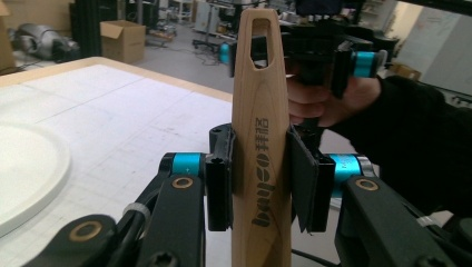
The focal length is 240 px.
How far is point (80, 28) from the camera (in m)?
1.220
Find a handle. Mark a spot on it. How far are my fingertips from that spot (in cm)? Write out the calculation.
Where the fingertips would meet: pixel (256, 149), depth ≈ 11.4 cm
Handle: pixel (262, 111), depth ≈ 8.7 cm
Ahead = object depth − fingertip depth = 8.7 − 11.4 = -2.7 cm
Right of the fingertips ≈ 0.0 cm
Down from the fingertips ≈ -1.5 cm
Straight-line distance = √(ahead² + right² + down²) = √((-2.7)² + 0.0² + (-1.5)²) = 3.1 cm
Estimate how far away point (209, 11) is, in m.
3.653
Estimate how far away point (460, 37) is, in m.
3.450
